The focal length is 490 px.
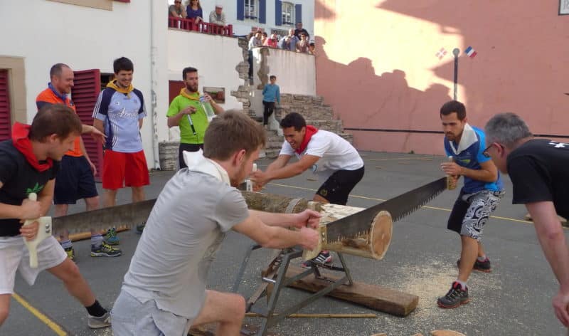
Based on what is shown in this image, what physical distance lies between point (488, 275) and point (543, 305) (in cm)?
76

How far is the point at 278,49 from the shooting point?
1762cm

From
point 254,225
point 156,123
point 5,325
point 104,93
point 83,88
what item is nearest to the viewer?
point 254,225

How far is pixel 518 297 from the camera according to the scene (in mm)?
4270

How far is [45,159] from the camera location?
2.94 meters

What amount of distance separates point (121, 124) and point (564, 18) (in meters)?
13.3

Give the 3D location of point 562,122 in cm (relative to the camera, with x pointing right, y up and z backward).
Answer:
(796, 131, -1404)

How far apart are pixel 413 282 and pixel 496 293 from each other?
723 mm

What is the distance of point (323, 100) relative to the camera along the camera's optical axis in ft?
63.8

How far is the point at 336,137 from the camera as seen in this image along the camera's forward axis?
194 inches

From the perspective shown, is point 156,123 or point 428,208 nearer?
point 428,208

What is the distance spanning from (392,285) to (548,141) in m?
2.39

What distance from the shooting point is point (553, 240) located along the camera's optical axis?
2285 millimetres

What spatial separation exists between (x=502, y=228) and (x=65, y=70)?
5761mm

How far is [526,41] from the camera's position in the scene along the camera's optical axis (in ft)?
47.7

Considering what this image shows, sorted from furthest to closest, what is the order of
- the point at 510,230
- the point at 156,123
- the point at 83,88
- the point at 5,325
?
1. the point at 156,123
2. the point at 83,88
3. the point at 510,230
4. the point at 5,325

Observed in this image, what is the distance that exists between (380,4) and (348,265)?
14.2m

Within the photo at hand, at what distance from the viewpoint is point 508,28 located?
14805mm

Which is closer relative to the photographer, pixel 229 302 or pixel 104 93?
pixel 229 302

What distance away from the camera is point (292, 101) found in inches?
709

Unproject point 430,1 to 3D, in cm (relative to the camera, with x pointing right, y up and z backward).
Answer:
(486, 554, -1628)

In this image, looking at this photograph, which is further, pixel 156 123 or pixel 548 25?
pixel 548 25

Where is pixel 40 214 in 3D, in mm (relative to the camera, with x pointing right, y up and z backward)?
(-1390, -266, -2797)
